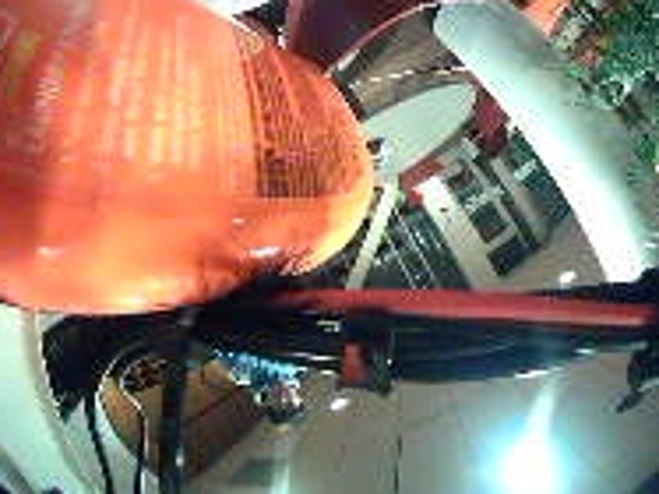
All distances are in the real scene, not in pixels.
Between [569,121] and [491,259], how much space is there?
4.73 m

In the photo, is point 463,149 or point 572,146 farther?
point 463,149

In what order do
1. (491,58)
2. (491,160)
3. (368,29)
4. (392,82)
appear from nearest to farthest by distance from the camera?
(368,29)
(491,58)
(392,82)
(491,160)

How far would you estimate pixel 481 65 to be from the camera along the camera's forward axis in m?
1.14

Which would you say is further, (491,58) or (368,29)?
(491,58)

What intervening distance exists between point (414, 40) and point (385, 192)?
2.48 metres

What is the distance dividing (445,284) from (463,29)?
489.1 centimetres

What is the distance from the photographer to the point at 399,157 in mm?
1174

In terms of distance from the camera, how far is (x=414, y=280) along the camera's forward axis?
5595mm

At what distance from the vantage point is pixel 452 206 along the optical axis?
485.4 centimetres

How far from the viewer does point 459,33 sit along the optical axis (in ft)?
3.73

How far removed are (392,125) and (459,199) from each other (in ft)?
16.09

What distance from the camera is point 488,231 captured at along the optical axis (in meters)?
4.95

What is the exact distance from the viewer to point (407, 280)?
18.448 ft

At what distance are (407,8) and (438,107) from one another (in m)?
0.56

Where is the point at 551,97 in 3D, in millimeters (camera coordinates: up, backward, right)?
(593, -904, 1117)

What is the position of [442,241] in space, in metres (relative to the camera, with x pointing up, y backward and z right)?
(-0.012, -5.143, 2.182)

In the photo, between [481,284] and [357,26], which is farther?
[481,284]

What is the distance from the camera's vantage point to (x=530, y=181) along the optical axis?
427.5cm

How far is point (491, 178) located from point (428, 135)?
460.3 cm

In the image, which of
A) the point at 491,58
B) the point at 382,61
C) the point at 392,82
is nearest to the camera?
the point at 491,58

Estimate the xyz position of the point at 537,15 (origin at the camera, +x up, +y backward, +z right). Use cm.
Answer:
(148.1, -109.1, 163.4)

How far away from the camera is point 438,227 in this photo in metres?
5.11
